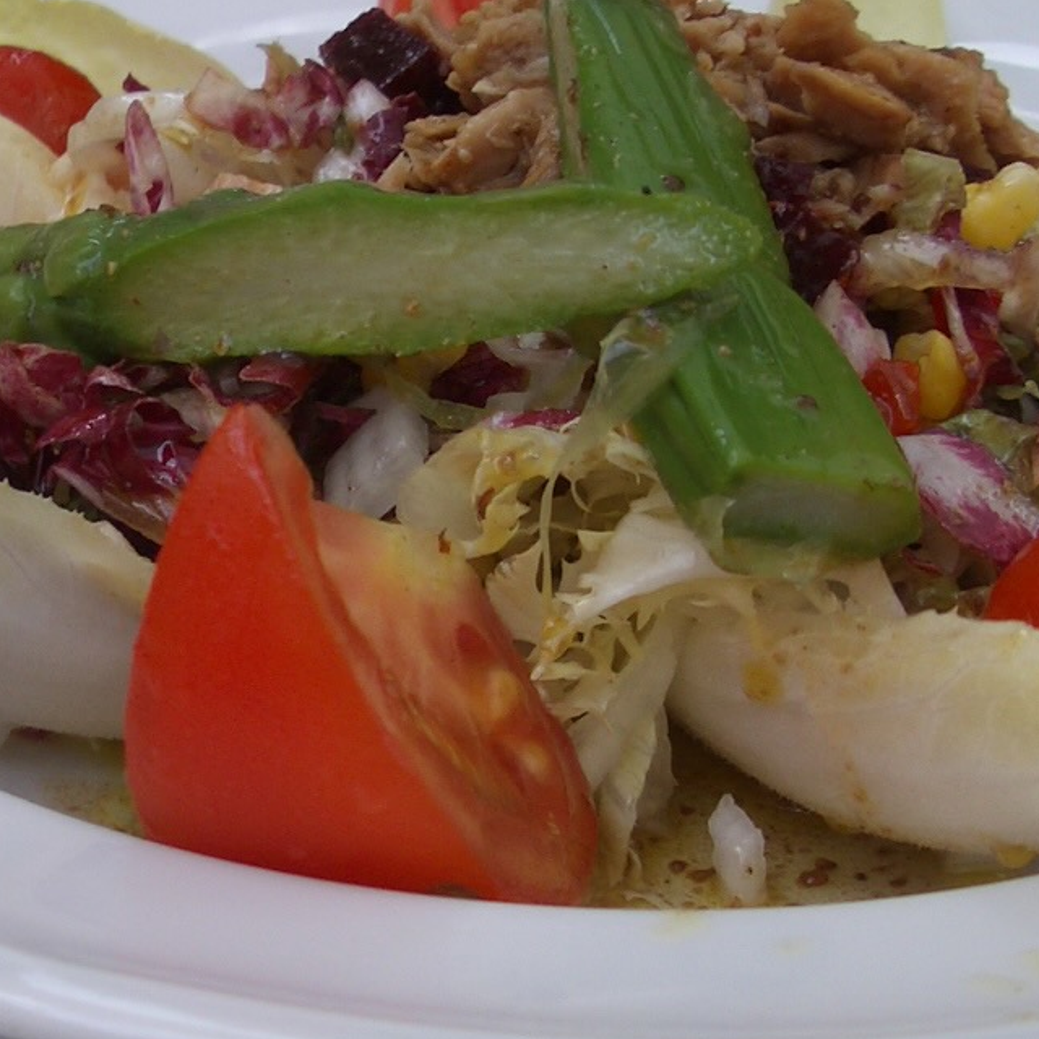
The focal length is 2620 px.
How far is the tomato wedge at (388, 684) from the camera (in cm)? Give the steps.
Endpoints: (260, 410), (260, 867)
Physical size ≈ 3.7 cm
Apparent size = 867 − 410 = 457 px
Distance = focal length × physical size / apparent size = 2620 × 3.7 / 457 = 21.2 cm
